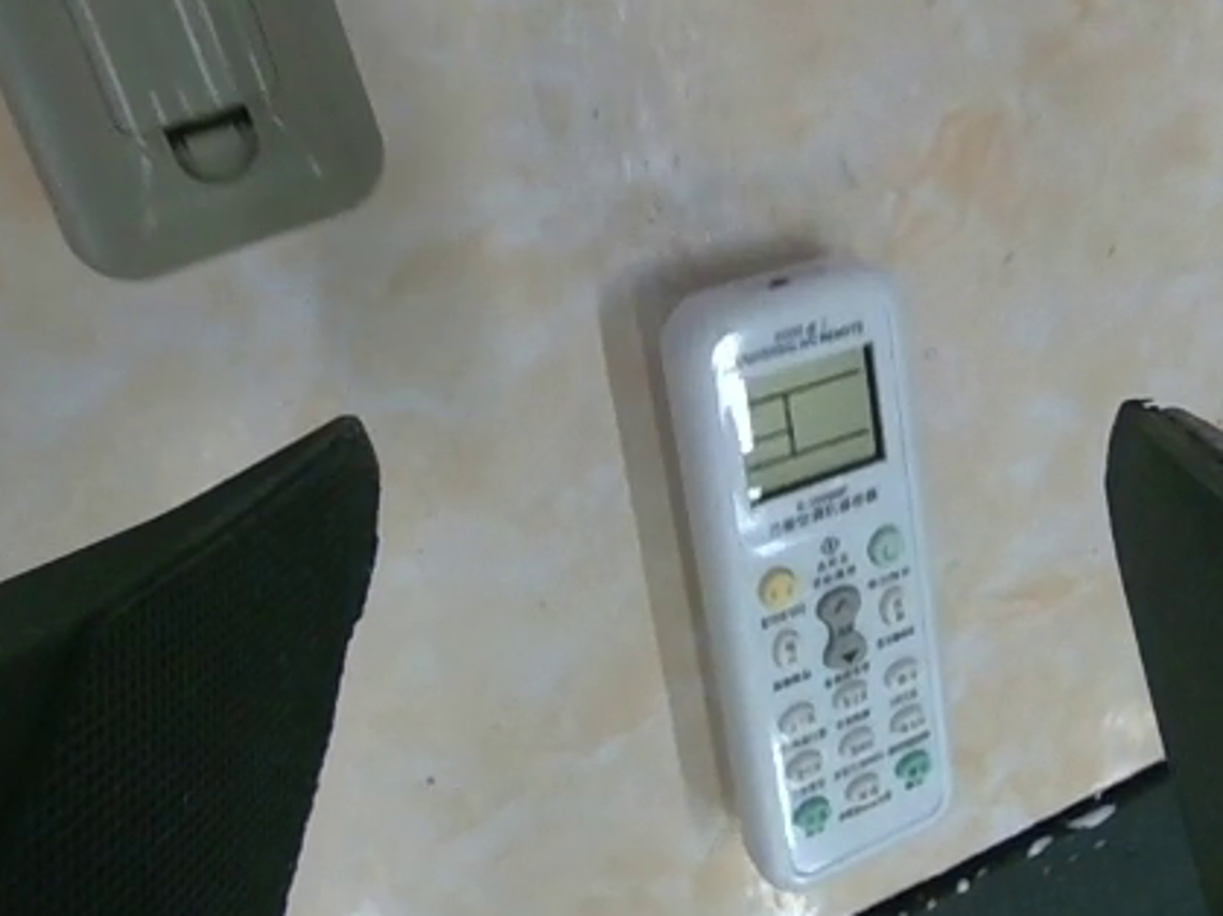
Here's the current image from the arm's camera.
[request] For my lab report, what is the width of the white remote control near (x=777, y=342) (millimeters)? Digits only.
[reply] 49
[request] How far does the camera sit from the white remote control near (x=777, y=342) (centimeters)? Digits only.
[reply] 23.9
